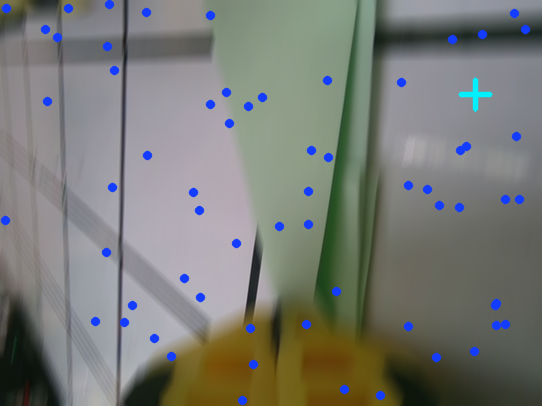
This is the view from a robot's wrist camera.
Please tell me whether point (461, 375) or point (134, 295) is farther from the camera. point (134, 295)
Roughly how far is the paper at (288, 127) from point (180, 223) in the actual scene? 6.9 cm
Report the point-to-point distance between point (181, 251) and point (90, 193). 10.3 cm
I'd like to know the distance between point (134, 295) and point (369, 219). 14.1 cm
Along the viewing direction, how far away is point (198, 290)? 12.7 cm
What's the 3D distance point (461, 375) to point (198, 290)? 9.0 cm
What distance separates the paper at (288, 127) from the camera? 8.1 cm
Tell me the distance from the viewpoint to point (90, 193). 20.1 cm
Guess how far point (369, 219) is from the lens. 7.3 cm
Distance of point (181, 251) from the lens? 13.3 cm
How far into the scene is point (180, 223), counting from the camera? 13.2 cm
